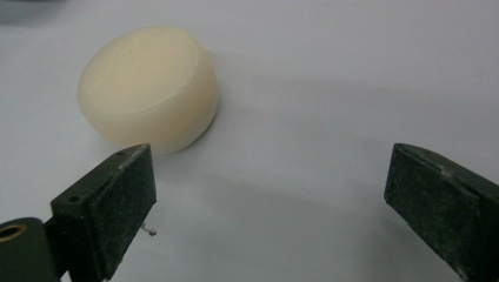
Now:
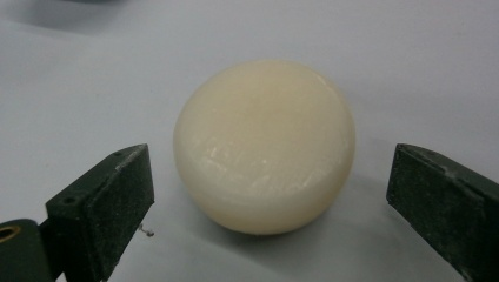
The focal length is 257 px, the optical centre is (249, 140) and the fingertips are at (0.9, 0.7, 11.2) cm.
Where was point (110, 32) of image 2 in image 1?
[53, 25]
